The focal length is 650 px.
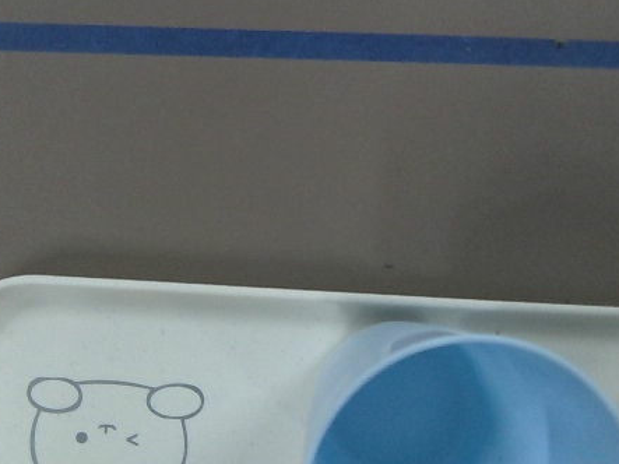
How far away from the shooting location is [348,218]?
0.230 m

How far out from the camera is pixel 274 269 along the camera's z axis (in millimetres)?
228

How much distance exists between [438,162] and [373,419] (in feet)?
0.304

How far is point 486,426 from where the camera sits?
22.9cm

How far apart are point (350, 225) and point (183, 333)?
69 millimetres

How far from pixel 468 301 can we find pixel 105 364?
127 mm

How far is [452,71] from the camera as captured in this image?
0.233 meters

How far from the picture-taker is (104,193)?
0.733 feet

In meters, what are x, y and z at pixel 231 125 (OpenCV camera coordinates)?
(-0.028, -0.038, 0.227)

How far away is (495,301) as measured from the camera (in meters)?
0.229

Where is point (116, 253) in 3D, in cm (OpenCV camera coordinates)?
(-6.7, 0.8, 22.4)

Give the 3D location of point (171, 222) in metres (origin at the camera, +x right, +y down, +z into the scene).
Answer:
(-0.048, -0.003, 0.225)

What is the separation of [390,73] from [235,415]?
13.1 centimetres

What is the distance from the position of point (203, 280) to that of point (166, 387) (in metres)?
0.039

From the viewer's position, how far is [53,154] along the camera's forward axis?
22.2cm

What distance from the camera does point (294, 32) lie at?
228 millimetres

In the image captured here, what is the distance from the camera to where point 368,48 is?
23.0 centimetres
